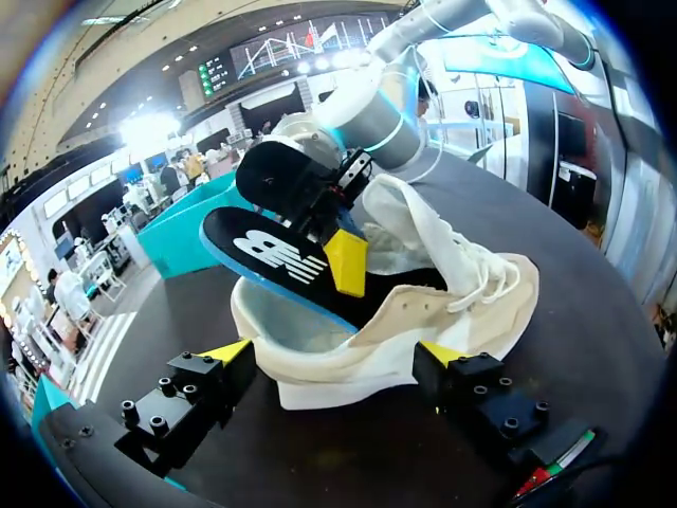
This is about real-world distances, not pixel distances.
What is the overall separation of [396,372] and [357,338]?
0.049 m

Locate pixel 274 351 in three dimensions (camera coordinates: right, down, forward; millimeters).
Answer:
(-37, 56, 124)

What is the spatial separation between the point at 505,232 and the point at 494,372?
1.105 ft

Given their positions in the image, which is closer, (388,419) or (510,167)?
(388,419)

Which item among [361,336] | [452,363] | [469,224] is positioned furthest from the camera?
[469,224]

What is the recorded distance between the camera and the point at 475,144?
289.6 cm

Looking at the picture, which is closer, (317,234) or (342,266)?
(342,266)

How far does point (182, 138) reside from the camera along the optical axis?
16.161 ft

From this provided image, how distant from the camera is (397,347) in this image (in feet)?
0.407

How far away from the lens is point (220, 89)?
451.9 centimetres

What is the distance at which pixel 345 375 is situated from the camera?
0.126 metres

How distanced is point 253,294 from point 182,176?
5.586 metres

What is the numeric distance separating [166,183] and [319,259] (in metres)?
5.645

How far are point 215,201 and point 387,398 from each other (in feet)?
1.274

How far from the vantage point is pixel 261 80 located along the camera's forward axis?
465.5 centimetres

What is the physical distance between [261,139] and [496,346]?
26.1 centimetres

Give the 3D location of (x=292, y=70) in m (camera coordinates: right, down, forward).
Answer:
(-1.240, -5.376, 4.588)

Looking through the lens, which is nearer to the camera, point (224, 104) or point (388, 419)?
point (388, 419)

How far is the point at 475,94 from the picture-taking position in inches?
90.11

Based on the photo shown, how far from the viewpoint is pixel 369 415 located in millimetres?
156

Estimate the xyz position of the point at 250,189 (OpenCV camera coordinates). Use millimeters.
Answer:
(-77, -62, 184)

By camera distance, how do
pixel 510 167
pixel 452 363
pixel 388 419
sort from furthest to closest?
pixel 510 167 > pixel 388 419 > pixel 452 363

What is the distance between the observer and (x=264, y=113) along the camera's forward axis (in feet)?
17.416
